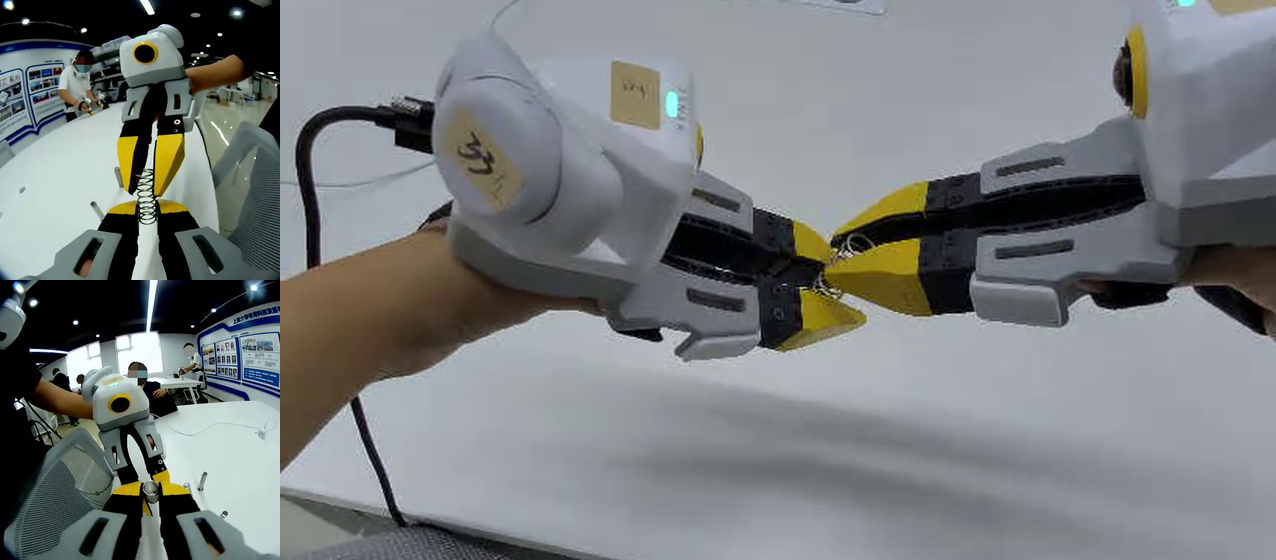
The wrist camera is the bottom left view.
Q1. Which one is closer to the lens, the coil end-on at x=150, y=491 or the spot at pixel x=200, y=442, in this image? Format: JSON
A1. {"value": "coil end-on at x=150, y=491"}

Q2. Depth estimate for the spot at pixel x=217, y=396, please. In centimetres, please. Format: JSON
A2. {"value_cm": 332.0}

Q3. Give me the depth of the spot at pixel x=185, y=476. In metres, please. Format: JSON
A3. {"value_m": 0.281}

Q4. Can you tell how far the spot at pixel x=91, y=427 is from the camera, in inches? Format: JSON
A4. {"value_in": 110.8}

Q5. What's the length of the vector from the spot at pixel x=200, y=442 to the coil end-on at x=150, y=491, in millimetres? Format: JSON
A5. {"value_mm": 364}

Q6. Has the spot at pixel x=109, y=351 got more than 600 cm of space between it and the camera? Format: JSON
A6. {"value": false}

